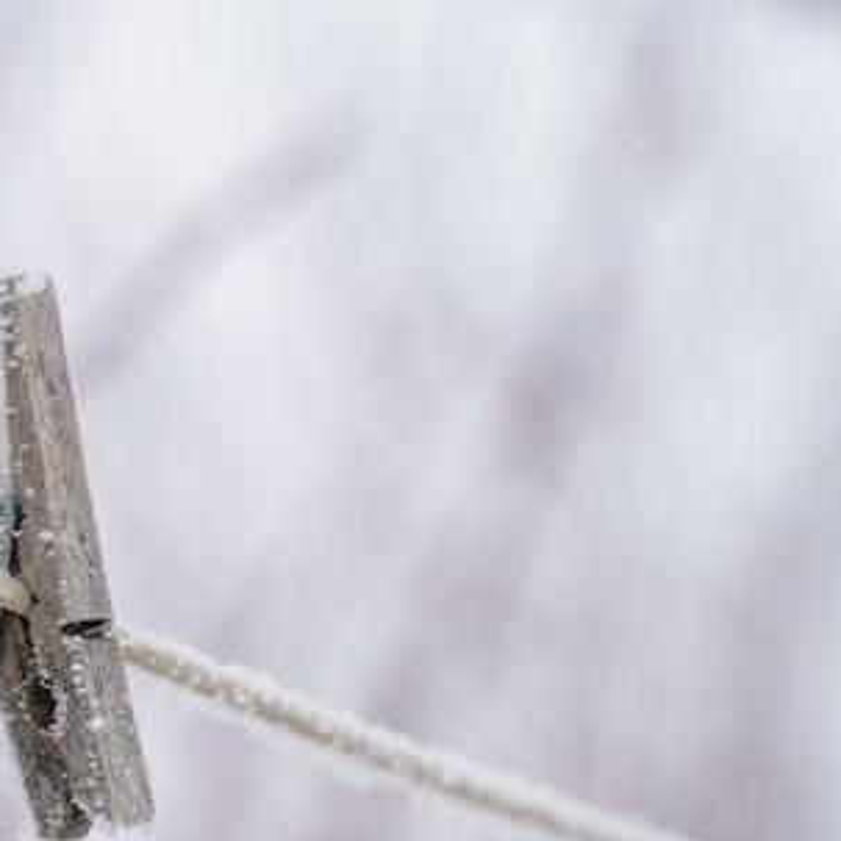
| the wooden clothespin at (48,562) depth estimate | 0.24m |
